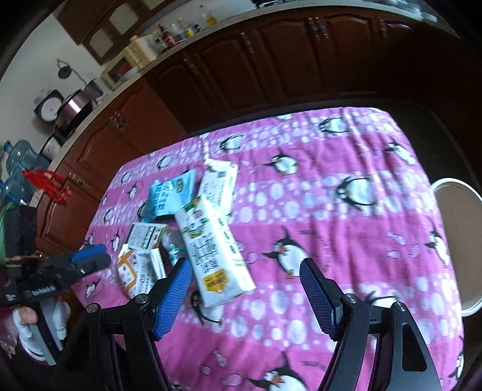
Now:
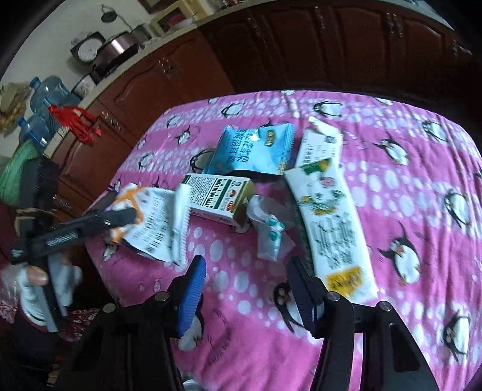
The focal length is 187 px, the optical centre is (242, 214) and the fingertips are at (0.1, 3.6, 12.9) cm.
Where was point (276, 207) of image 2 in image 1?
[177, 237]
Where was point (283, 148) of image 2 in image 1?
[188, 191]
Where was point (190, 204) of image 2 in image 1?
[134, 247]
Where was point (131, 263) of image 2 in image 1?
[104, 296]
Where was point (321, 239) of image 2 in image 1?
[196, 254]
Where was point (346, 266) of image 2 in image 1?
[214, 270]
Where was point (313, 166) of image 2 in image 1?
[189, 205]
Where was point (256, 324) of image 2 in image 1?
[180, 322]
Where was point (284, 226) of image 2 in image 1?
[179, 250]
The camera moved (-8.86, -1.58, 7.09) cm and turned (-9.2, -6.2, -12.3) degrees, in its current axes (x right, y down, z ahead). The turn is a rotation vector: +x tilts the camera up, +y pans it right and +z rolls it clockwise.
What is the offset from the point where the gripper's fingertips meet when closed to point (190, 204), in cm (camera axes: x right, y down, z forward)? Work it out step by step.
Same point in image 1: (134, 247)
Lens distortion: too large to triangulate
Depth ~ 21.9 cm
Right of the camera ~ -6.3 cm
Down from the camera ~ -1.2 cm
Offset = (right, down, depth) - fingertips = (-6.3, -1.2, 21.9) - (0.1, 3.6, 12.9) = (-6.4, -4.8, 9.0) cm
Between the fingers? no
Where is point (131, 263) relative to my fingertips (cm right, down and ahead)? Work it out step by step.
Same point in image 1: (104, 296)
Lens distortion: too large to triangulate
Depth ~ 21.5 cm
Right of the camera ~ -15.2 cm
Down from the camera ~ 6.8 cm
Offset = (right, down, depth) - fingertips = (-15.2, 6.8, 21.5) - (0.1, 3.6, 12.9) = (-15.3, 3.2, 8.6) cm
Between the fingers? no
